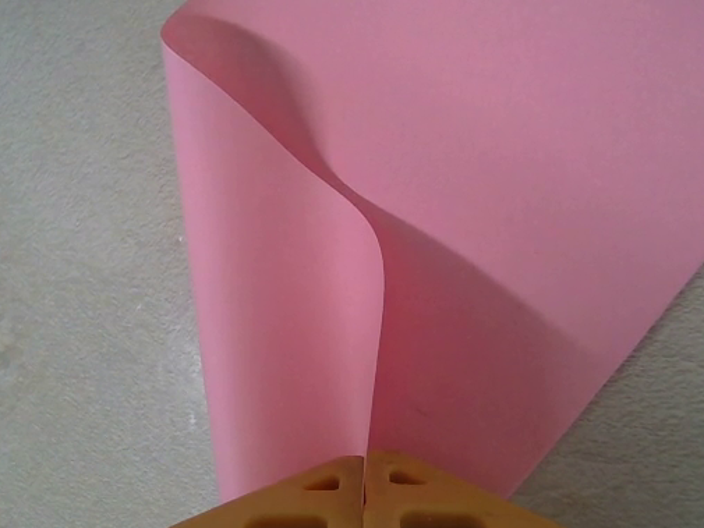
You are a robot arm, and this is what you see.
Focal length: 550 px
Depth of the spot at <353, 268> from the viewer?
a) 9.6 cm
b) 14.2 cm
a

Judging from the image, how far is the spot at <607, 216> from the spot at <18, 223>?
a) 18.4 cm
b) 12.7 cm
b

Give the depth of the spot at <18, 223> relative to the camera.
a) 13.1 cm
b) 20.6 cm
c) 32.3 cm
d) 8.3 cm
a

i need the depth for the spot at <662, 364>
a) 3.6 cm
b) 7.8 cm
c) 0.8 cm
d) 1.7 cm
b

